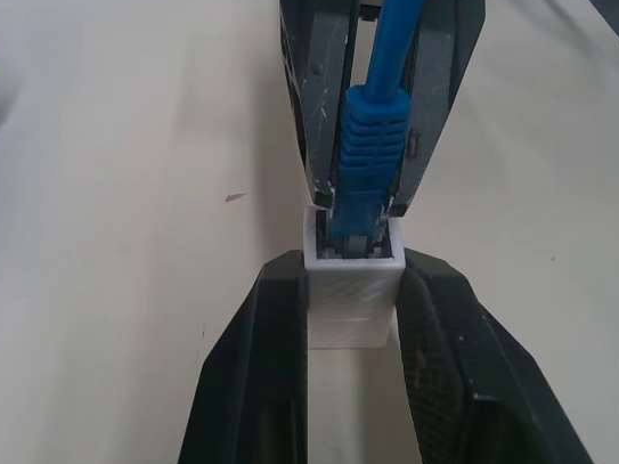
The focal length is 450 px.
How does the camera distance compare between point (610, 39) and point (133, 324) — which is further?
point (610, 39)

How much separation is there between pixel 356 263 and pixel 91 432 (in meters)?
0.070

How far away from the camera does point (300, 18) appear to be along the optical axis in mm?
79

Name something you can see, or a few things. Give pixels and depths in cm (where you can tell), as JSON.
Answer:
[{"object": "blue cable", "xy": [373, 143]}, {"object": "white coupler", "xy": [350, 292], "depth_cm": 9.4}]

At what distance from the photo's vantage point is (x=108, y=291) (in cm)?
12.2

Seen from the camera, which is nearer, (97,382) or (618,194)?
(97,382)

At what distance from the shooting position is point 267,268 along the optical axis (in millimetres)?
86

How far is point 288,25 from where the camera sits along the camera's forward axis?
80 mm

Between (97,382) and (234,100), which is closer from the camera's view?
(97,382)

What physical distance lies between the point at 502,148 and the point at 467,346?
114mm

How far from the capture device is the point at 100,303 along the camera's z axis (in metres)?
0.120

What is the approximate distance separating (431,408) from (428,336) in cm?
1.1

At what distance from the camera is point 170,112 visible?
0.169m

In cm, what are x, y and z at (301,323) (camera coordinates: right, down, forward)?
(-0.1, 1.4, 7.1)

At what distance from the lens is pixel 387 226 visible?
0.308ft

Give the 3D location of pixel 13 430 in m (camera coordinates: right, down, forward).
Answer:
(-0.066, 0.045, 0.101)

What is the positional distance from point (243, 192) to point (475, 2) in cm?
8.7

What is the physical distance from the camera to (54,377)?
0.108 metres
